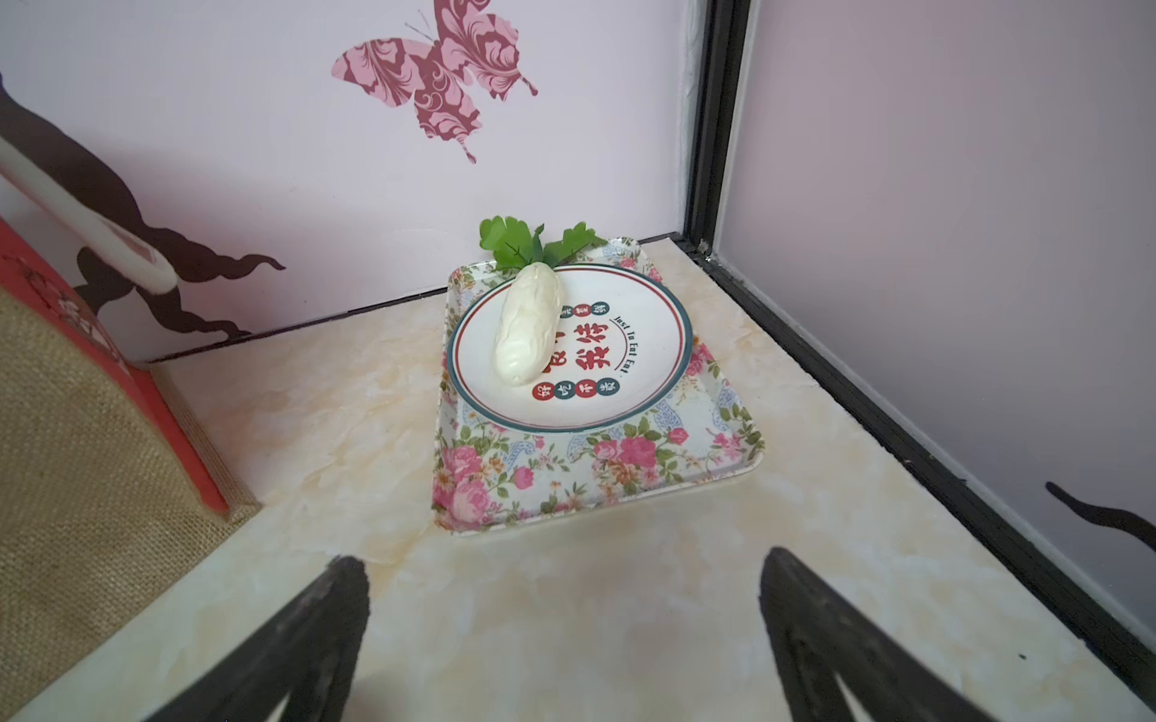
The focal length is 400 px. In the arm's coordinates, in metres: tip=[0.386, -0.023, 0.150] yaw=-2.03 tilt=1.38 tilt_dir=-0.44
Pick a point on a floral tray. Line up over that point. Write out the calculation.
Floral tray: at (595, 488)
Spot straight below the gripper: below the image
Error right in the image ≈ 0.004 m
Error up in the image ≈ 0.114 m
Image right, in the arm's axes = (cos(yaw), sin(yaw)) = (cos(-2.03), sin(-2.03)) = (-0.443, -0.896)
Image up, in the arm's axes = (-sin(yaw), cos(yaw)) = (0.896, -0.443)
Move = error right × image right + error up × image up = 0.004 × (-0.443, -0.896) + 0.114 × (0.896, -0.443) = (0.100, -0.054) m
Goal = tip + move = (0.386, -0.023) + (0.100, -0.054) = (0.486, -0.077) m
Distance to move = √(0.100² + (-0.054)²) = 0.114 m
Already lined up (within 0.02 m)? 0.114 ≥ 0.02, so no
